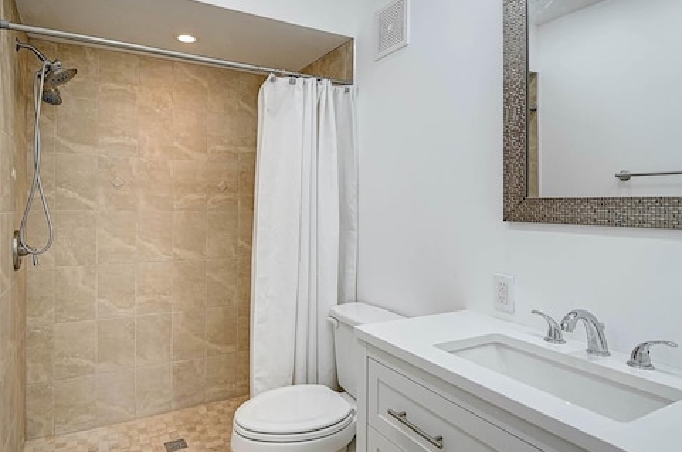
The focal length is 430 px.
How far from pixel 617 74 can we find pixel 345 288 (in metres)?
1.47

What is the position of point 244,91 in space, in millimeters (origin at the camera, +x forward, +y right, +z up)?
(2803, -643, 892)

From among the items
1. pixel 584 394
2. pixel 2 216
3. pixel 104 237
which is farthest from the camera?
pixel 104 237

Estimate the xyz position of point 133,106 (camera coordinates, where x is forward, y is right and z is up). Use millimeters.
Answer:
(2432, -1217, 699)

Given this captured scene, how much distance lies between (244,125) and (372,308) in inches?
58.7

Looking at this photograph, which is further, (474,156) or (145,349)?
(145,349)

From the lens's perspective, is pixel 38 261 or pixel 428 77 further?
pixel 38 261

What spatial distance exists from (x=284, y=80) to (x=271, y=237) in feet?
2.54

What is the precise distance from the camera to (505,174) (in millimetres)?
1523

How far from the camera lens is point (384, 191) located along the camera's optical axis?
209 cm

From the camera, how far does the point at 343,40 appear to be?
230 centimetres

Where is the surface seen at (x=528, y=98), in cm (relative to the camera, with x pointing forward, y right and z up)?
(145, 60, 42)

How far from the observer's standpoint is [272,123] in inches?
81.9

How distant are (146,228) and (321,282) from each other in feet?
3.73

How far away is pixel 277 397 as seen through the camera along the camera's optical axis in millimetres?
1850

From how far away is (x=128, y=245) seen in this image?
2450mm

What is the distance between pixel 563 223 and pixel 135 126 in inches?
87.9

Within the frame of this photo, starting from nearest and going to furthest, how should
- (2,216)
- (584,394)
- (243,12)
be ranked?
1. (584,394)
2. (2,216)
3. (243,12)

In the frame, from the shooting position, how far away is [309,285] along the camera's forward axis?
7.07 feet

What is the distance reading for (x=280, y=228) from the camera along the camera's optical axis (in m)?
2.08

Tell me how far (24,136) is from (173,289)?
45.8 inches

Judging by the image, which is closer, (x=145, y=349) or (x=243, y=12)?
(x=243, y=12)

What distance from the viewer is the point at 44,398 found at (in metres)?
2.26
